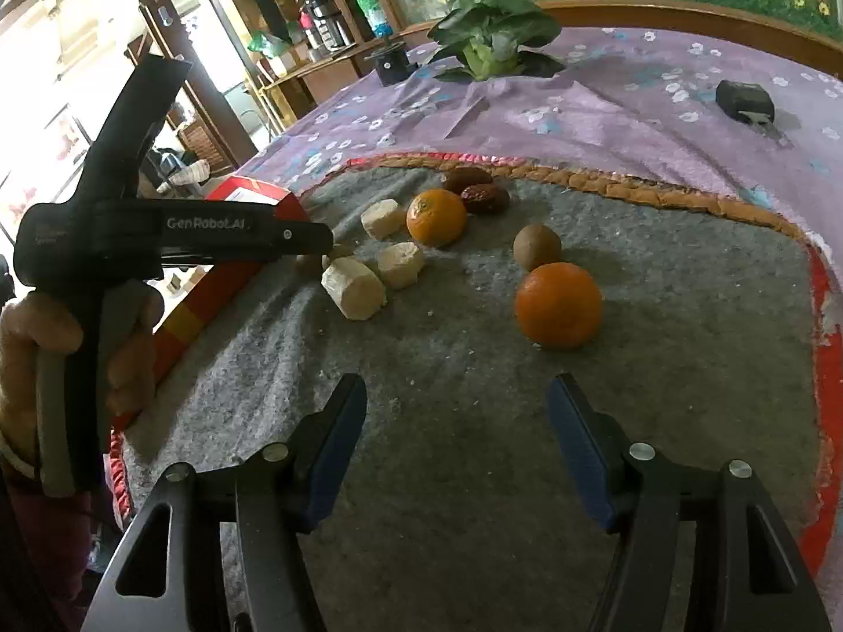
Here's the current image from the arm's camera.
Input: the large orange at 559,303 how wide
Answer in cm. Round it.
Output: To grasp the large orange at 559,303, the gripper must open about 3 cm.
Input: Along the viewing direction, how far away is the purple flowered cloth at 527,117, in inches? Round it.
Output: The camera is separated from the purple flowered cloth at 527,117 by 11 in.
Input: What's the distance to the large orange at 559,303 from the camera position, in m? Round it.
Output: From the viewpoint of this photo, the large orange at 559,303 is 0.12 m away.
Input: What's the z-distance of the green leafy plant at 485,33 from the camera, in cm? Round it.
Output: The range from the camera to the green leafy plant at 485,33 is 32 cm.
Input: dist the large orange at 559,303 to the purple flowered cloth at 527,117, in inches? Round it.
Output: The distance separating the large orange at 559,303 and the purple flowered cloth at 527,117 is roughly 8 in.
